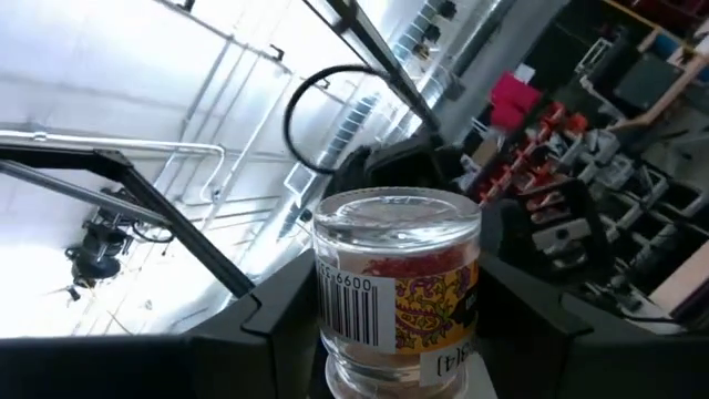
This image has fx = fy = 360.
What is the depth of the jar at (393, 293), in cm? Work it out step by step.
Physical size ≈ 3.7 cm
Edge pixels: (318, 293), (476, 293)
Size in pixels = 476 - 318 = 158 px
Distance = focal length * physical size / size in pixels = 360 * 3.7 / 158 = 8.4 cm
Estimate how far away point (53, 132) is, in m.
2.003
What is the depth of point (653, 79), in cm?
175.5
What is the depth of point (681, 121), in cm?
292.8
